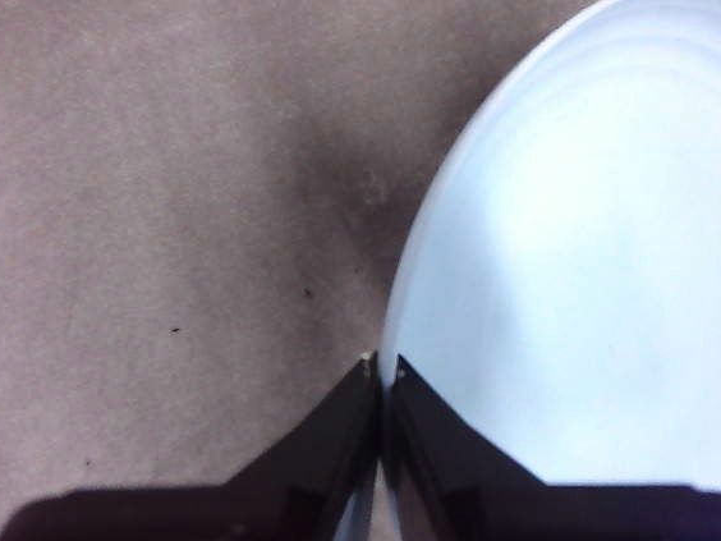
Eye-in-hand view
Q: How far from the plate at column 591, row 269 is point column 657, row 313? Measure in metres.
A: 0.028 meters.
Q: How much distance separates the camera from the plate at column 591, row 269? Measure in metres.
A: 0.156 meters.
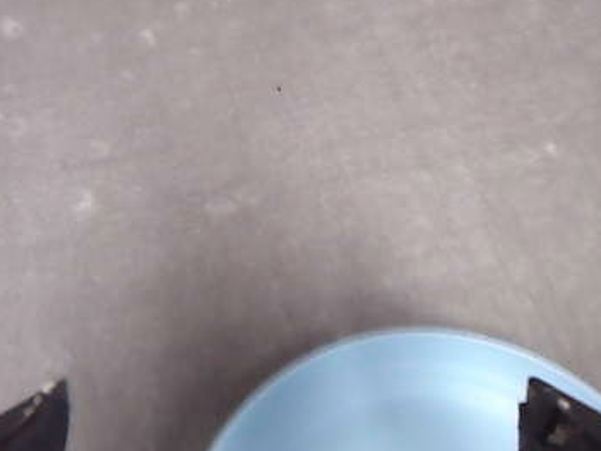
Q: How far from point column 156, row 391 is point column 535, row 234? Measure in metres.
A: 0.208 meters.
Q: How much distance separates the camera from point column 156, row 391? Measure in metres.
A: 0.347 meters.
